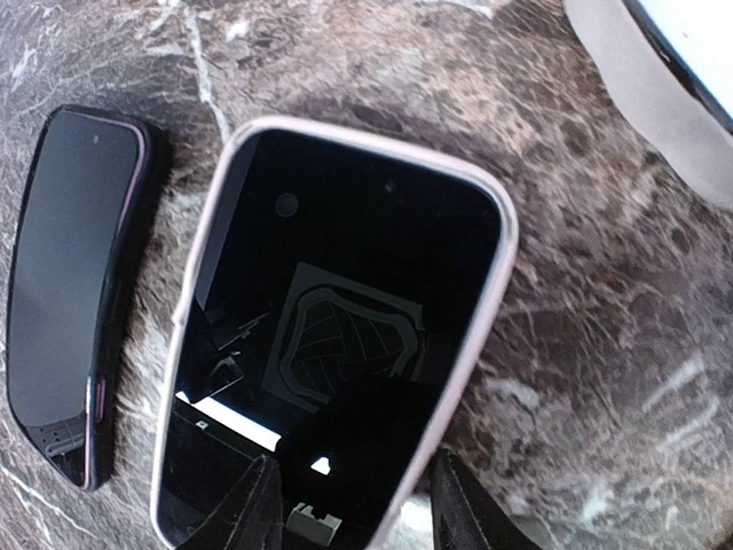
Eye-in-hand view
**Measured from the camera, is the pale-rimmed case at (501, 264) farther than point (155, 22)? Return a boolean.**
false

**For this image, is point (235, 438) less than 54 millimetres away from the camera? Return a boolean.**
false

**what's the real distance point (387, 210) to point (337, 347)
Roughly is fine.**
34 millimetres

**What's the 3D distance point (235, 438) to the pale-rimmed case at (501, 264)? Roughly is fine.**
83 millimetres

